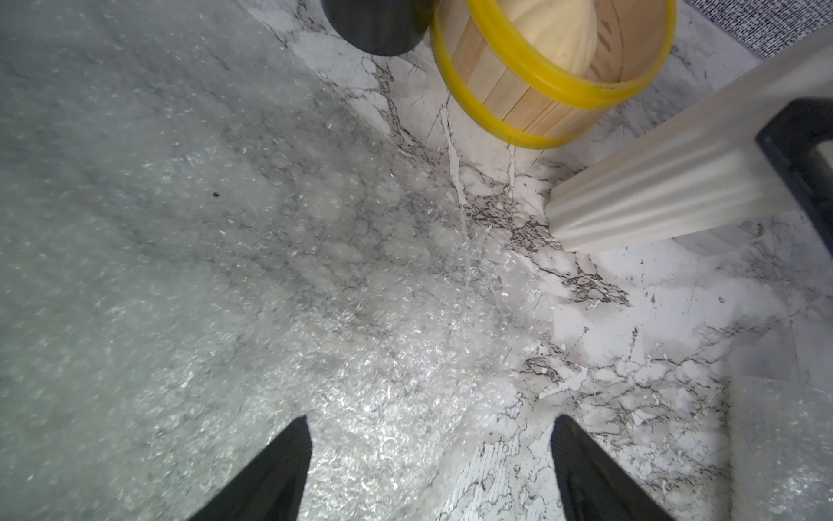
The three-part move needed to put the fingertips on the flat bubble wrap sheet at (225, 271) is 11.3 cm left, 0.9 cm up and 8.5 cm forward.
